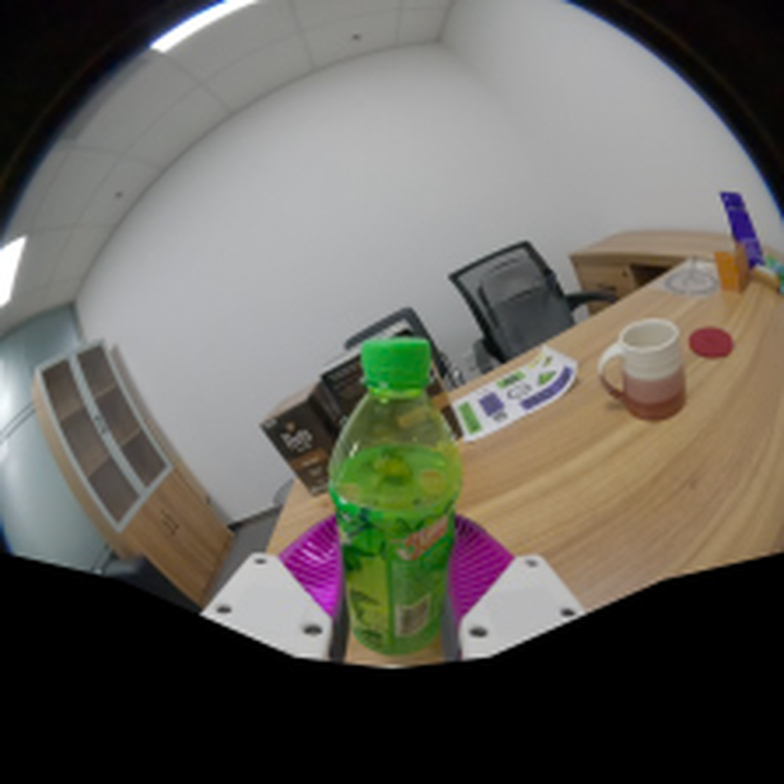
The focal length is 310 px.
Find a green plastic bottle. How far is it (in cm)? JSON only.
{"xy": [397, 470], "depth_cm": 9.5}
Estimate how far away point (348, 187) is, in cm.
133.8
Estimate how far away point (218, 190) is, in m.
1.300
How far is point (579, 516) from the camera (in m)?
0.203
